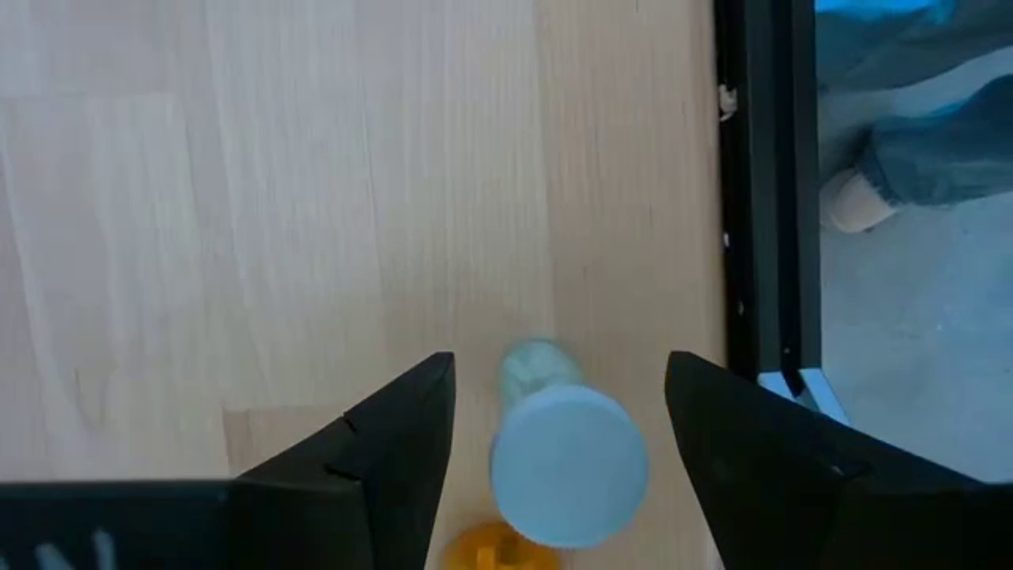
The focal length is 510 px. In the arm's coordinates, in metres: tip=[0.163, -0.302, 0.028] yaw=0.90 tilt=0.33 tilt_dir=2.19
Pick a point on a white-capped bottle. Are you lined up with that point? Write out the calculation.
White-capped bottle: at (562, 452)
Going straight down, the gripper lands at: (558, 378)
Offset right in the image: about -0.004 m
Offset up in the image: about -0.007 m
Image right, in the arm's axes = (cos(yaw), sin(yaw)) = (cos(0.90), sin(0.90)) = (0.622, 0.783)
Image up, in the arm's axes = (-sin(yaw), cos(yaw)) = (-0.783, 0.622)
Move = offset right * image right + offset up * image up = -0.004 * (0.622, 0.783) + (-0.007) * (-0.783, 0.622) = (0.003, -0.007) m
Goal = tip + move = (0.163, -0.302) + (0.003, -0.007) = (0.166, -0.309) m
Length of the move = sqrt(0.003^2 + (-0.007)^2) = 0.008 m
Lined up (within 0.02 m)? 0.008 < 0.02, so yes
